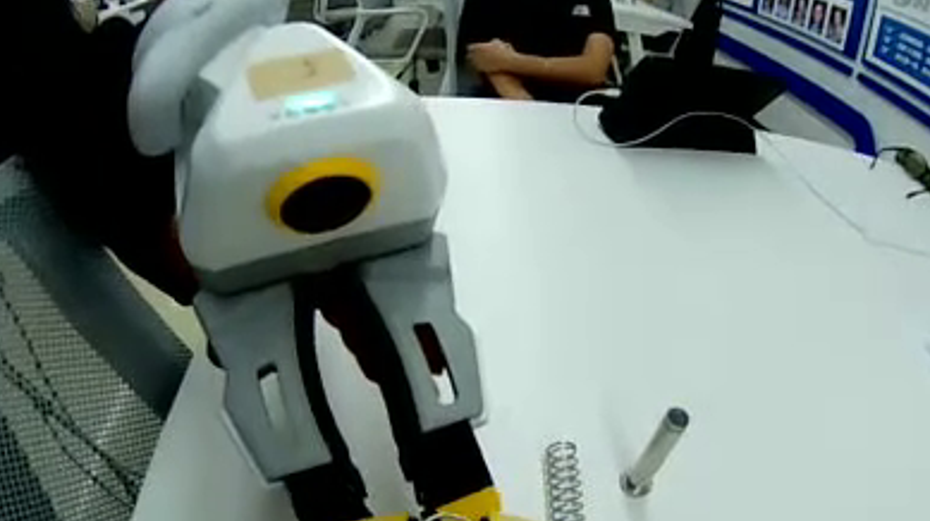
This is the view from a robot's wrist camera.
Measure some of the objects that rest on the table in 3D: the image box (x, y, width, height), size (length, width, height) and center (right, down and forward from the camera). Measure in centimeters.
metal cylindrical pin: [619, 406, 70, 91], [1.2, 0.7, 5.8], [8.5, 8.8, 20.4] cm

